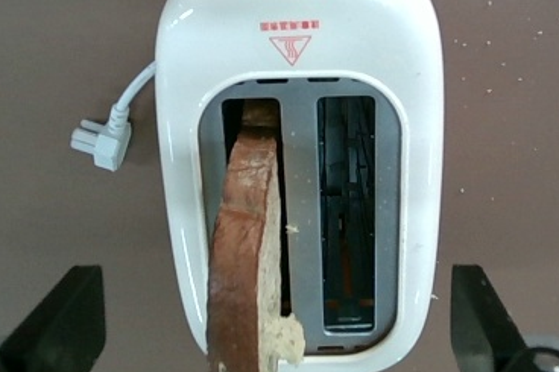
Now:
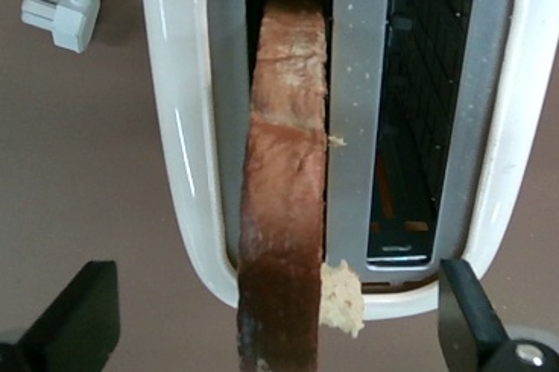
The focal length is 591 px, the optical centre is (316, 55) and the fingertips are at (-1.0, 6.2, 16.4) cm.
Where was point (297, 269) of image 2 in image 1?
[241, 299]
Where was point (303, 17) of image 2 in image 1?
[262, 141]
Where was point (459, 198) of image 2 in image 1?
[387, 273]
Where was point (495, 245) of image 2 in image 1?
[423, 314]
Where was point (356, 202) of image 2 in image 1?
[310, 276]
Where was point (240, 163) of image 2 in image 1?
[211, 235]
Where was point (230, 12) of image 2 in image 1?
[214, 140]
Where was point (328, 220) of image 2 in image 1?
[290, 293]
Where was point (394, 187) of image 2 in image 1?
[354, 275]
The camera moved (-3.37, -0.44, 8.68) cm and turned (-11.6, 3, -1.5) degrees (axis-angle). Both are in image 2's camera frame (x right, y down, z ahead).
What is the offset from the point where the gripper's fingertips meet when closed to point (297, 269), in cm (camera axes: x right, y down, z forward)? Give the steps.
Same point in image 1: (241, 299)
Lens distortion: small
Without the rotation = (241, 299) rotated by (11.6, -3, 1.5) degrees = (210, 167)
Shift in y = 167 - 269 = -102 px
Pixels from centre = 167 - 55 = 112 px
Depth = (focal length * move down - pixels from centre * move ahead) / shift = (591 * (-0.44) - 112 * 8.68) / (-102) = (-260.04 - 972.16) / (-102) = -1232.2 / (-102) = 12.1 cm
Right of the camera = (x - centre x) * depth / focal length = (297 - 316) * 12.1 / 591 = -0.4 cm
Down from the camera = (y - centre y) * depth / focal length = (269 - 55) * 12.1 / 591 = 4.4 cm
From the fingertips = (right, down, depth) - fingertips = (-0.4, 4.4, 12.1) - (-1.0, 6.2, 16.4) = (0.6, -1.8, -4.3) cm
Is that point where the fingertips would close? no
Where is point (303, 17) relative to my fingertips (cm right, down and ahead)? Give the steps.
Same point in image 1: (262, 141)
Lens distortion: small
Without the rotation = (262, 141) rotated by (11.6, -3, 1.5) degrees = (230, 19)
Shift in x = 230 - 303 = -73 px
Pixels from centre = 230 - 316 = -86 px
Depth = (focal length * move right - pixels from centre * move ahead) / shift = (591 * (-3.37) - (-86) * 8.68) / (-73) = (-1991.67 - (-746.48)) / (-73) = -1245.19 / (-73) = 17.1 cm
Right of the camera = (x - centre x) * depth / focal length = (303 - 316) * 17.1 / 591 = -0.4 cm
Down from the camera = (y - centre y) * depth / focal length = (17 - 55) * 17.1 / 591 = -1.1 cm
From the fingertips = (right, down, depth) - fingertips = (-0.4, -1.1, 17.1) - (-1.0, 6.2, 16.4) = (0.6, -7.3, 0.7) cm
Is that point where the fingertips would close? no
